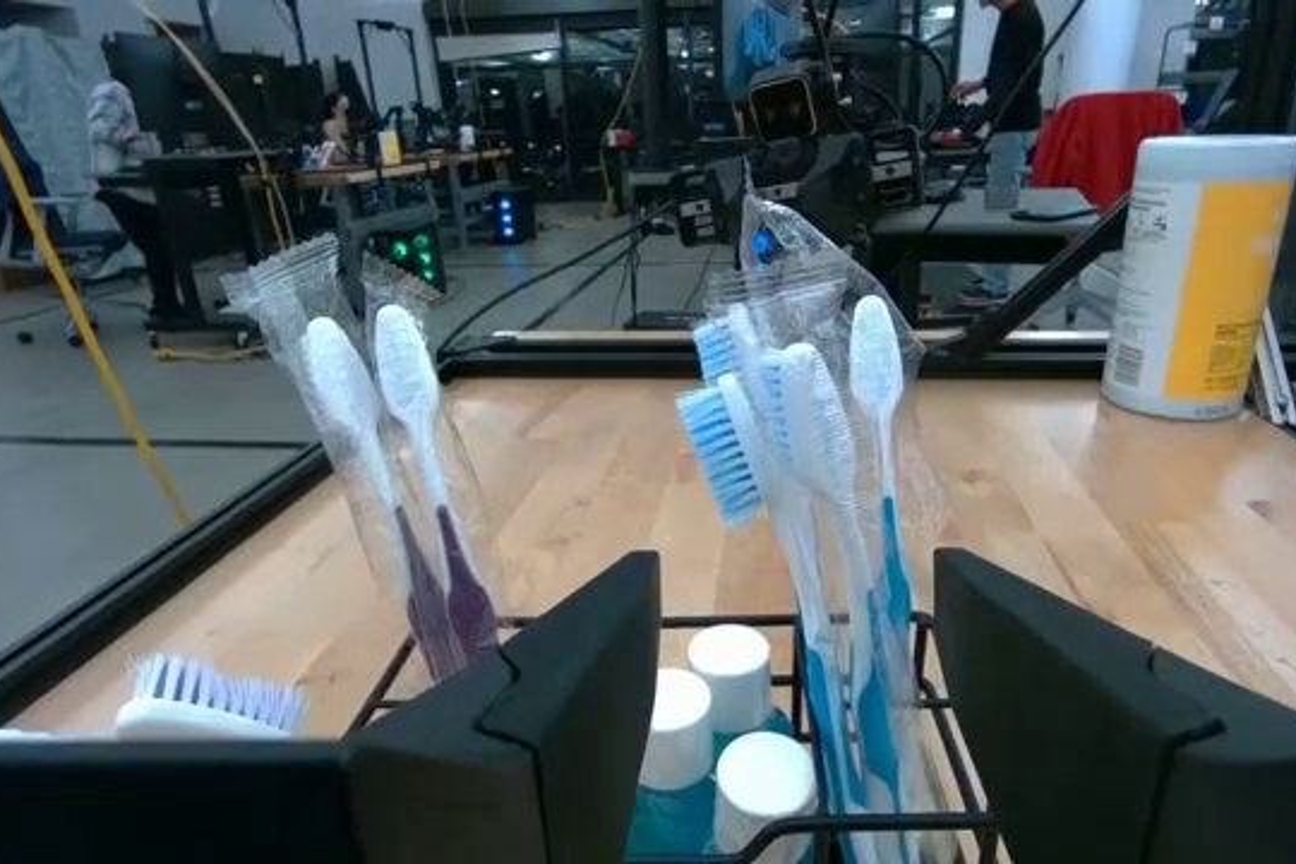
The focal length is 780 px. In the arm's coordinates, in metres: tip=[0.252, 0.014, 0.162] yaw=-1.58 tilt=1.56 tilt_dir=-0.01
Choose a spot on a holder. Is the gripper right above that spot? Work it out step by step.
Holder: pixel (826, 826)
Spot straight below the gripper: below the picture
Offset right in the picture ≈ 0.009 m
Offset up in the picture ≈ 0.026 m
Picture right, in the arm's axes = (cos(yaw), sin(yaw)) = (cos(-1.58), sin(-1.58)) = (-0.009, -1.000)
Picture up, in the arm's axes = (-sin(yaw), cos(yaw)) = (1.000, -0.009)
Move = offset right × picture right + offset up × picture up = 0.009 × (-0.009, -1.000) + 0.026 × (1.000, -0.009) = (0.026, -0.009) m
New position = tip + move = (0.252, 0.014) + (0.026, -0.009) = (0.278, 0.005) m
Length of the move = √(0.026² + (-0.009)²) = 0.028 m
Lined up (within 0.02 m)? 0.028 ≥ 0.02, so no
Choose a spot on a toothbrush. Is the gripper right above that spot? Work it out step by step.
Toothbrush: pixel (406, 375)
Spot straight below the gripper: below the picture
Offset right in the picture ≈ -0.091 m
Offset up in the picture ≈ 0.096 m
Picture right, in the arm's axes = (cos(yaw), sin(yaw)) = (cos(-1.58), sin(-1.58)) = (-0.009, -1.000)
Picture up, in the arm's axes = (-sin(yaw), cos(yaw)) = (1.000, -0.009)
Move = offset right × picture right + offset up × picture up = -0.091 × (-0.009, -1.000) + 0.096 × (1.000, -0.009) = (0.097, 0.090) m
New position = tip + move = (0.252, 0.014) + (0.097, 0.090) = (0.349, 0.104) m
Length of the move = √(0.097² + 0.090²) = 0.132 m
Lined up (within 0.02 m)? 0.132 ≥ 0.02, so no
